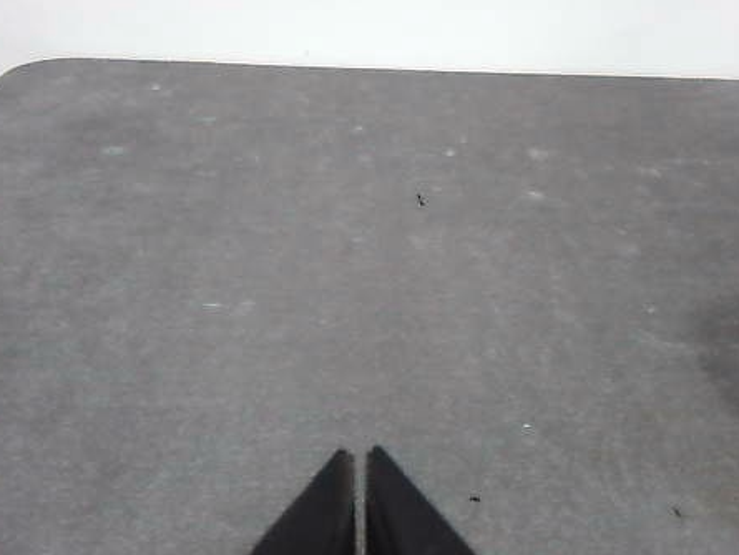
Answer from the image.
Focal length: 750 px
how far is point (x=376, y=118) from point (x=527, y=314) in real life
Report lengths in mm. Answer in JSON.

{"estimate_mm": 270}

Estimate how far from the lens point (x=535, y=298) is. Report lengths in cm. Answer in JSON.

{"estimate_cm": 38.5}

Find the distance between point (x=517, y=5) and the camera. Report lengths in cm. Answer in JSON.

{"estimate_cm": 67.0}

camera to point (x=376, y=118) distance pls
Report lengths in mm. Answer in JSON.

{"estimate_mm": 591}

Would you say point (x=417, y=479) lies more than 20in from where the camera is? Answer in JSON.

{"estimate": false}

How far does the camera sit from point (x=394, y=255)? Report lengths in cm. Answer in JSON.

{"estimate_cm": 41.6}

